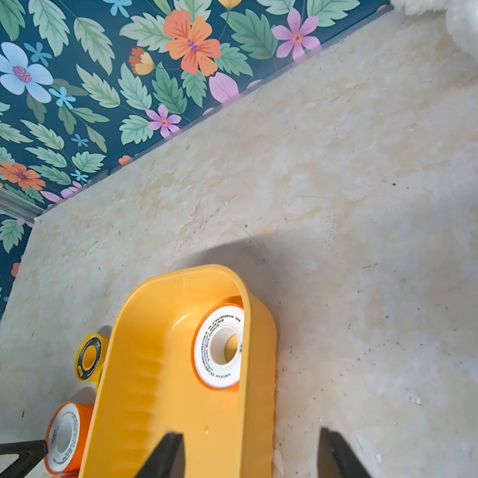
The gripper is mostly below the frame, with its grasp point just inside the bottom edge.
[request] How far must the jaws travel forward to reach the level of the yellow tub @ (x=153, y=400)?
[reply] 168 millimeters
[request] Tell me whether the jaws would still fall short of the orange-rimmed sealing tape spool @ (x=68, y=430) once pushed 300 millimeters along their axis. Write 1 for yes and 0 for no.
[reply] 0
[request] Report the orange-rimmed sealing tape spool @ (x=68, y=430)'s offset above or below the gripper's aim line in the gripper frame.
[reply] 237 millimeters down
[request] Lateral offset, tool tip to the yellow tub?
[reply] 89 millimeters to the left
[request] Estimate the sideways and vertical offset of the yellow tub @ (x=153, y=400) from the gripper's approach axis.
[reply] 89 millimeters to the left; 167 millimeters down
